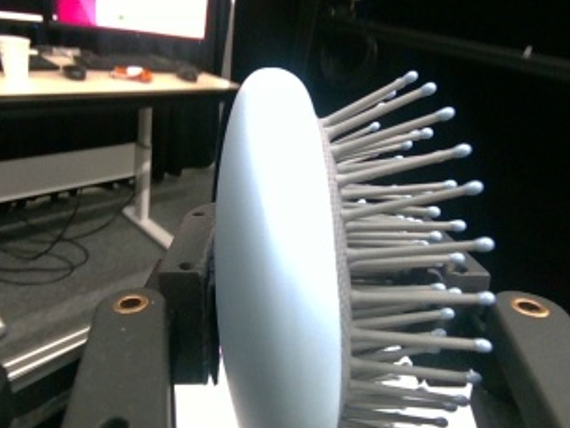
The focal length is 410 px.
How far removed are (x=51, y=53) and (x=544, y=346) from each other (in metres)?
1.566

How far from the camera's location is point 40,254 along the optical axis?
1.549 metres

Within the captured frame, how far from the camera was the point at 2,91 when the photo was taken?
33.93 inches

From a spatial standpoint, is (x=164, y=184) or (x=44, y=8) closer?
(x=44, y=8)

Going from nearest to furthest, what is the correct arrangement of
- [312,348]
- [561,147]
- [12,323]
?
1. [312,348]
2. [561,147]
3. [12,323]

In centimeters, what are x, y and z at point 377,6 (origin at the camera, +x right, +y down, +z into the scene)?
(29.2, -65.5, 128.7)

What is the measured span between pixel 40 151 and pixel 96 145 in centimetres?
21.4

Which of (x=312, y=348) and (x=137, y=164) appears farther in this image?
(x=137, y=164)

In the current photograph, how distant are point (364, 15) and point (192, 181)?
1.384 meters

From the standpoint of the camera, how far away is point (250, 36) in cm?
136.4

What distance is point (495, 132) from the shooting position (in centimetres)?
111.0

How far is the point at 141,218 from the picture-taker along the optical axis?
182.2 cm

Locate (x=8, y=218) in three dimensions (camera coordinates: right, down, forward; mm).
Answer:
(-1196, 20, 1700)

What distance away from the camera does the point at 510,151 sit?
3.603 ft

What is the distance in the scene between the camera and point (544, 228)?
1092 mm

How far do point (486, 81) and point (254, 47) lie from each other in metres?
0.735

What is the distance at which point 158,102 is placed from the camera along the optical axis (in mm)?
1092

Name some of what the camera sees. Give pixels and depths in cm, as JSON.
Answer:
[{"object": "desk", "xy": [12, 83], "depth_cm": 93.7}, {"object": "paper cup", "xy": [14, 57], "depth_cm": 98.1}]
